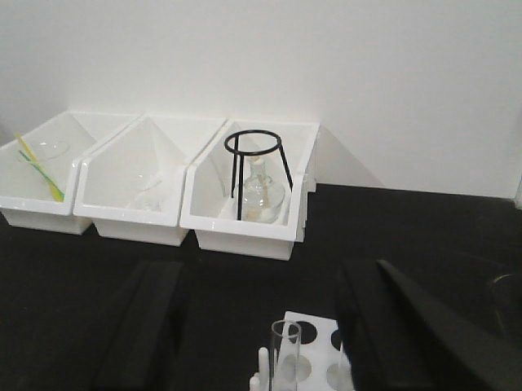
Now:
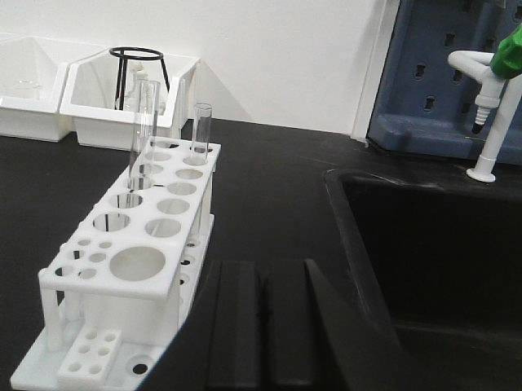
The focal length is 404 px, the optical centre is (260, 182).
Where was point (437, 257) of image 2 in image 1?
out of view
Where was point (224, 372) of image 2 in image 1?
on the gripper
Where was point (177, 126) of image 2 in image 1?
[300, 224]
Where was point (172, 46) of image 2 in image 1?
[289, 111]
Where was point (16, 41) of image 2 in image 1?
[134, 128]
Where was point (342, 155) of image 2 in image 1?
[510, 245]
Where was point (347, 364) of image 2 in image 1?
on the gripper
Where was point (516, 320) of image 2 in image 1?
out of view
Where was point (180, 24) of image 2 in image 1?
[297, 90]
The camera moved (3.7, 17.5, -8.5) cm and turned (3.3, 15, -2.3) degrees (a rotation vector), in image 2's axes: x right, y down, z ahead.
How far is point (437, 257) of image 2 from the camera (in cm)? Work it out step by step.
Same point in image 1: out of view, so can't triangulate
Depth ≈ 66.6 cm
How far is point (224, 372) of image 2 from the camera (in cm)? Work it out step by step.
Same point in image 1: it moves with the camera, so can't triangulate
Depth ≈ 7.1 cm
